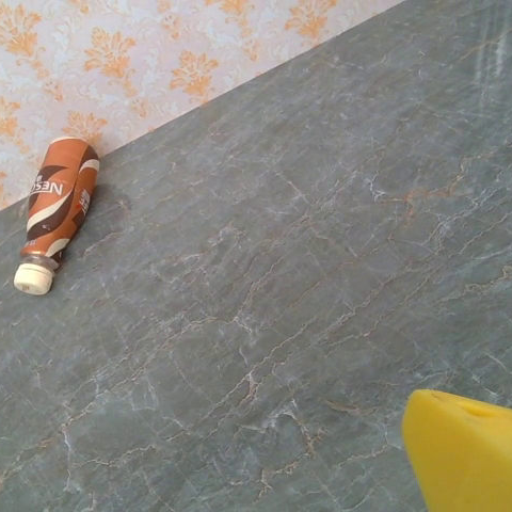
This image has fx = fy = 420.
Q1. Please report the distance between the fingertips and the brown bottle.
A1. 35.1 cm

